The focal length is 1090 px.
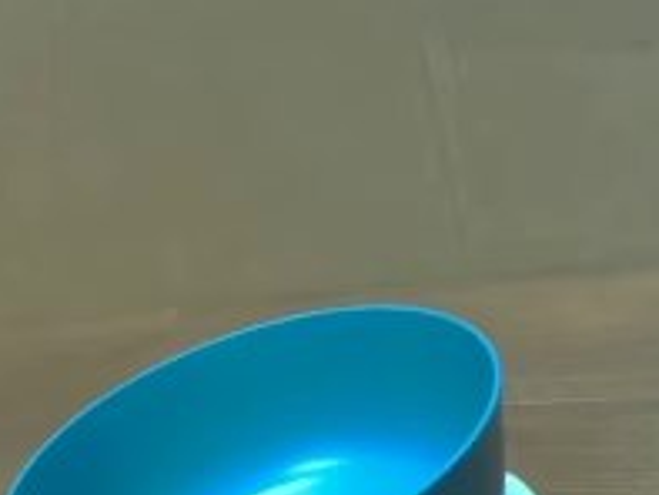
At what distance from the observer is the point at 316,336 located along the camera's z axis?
0.42 m

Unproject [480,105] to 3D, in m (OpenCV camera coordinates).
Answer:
(0.089, -0.082, 0.650)

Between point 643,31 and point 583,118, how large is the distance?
0.192ft

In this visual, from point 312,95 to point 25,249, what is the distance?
0.29 metres

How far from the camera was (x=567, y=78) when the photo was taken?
2.041ft

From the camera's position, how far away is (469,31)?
637 mm

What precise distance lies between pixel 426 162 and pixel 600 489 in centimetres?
28.8

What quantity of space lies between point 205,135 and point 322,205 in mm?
93

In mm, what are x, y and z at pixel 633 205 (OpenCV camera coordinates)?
(177, -23, 632)

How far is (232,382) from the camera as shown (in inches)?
16.70

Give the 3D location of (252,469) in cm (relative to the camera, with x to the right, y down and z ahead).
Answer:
(-3.0, 8.8, 42.1)

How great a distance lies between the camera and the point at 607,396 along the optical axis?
510mm

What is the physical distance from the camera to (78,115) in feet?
2.57

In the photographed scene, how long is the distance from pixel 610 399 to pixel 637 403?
14 mm

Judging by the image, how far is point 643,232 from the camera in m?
0.64

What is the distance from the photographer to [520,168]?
0.66 metres

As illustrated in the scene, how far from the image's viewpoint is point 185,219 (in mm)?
777

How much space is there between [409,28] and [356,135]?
0.254ft
